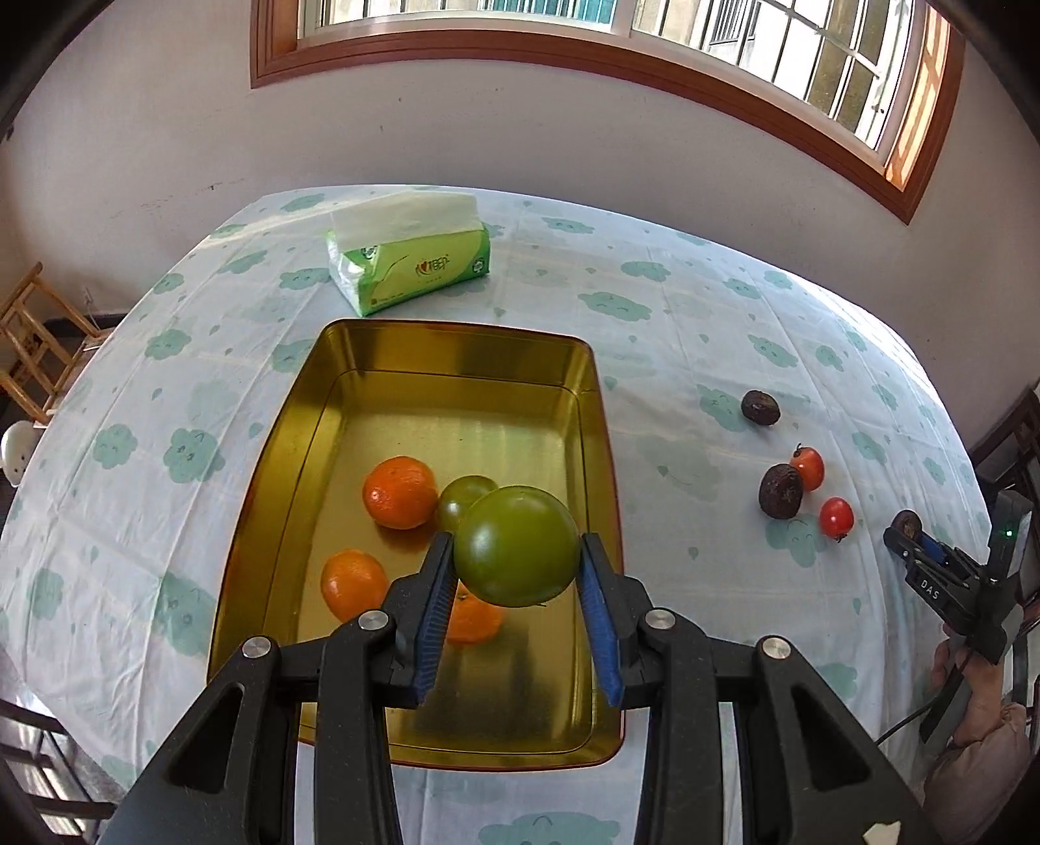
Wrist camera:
[request] Left or right: which way does the dark fruit at (x=781, y=482) travel to reach the green tomato at (x=518, y=552) in this shot?
[reply] left
[request] Imagine the robot picked up the green tomato at (x=518, y=552) and placed it at the orange at (x=398, y=494). Would it have moved the object closer to the camera or farther from the camera?
[reply] farther
[request] Is the green tomato at (x=518, y=552) too wide for a 49 mm grip? Yes or no?
[reply] No
[request] Judging by depth from the camera, is the dark fruit at (x=781, y=482) farther or closer than the green tomato at (x=518, y=552)?
[reply] farther
[request] From the camera's view, to reach the orange at (x=398, y=494), which way must the dark fruit at (x=781, y=482) travel horizontally?
[reply] left
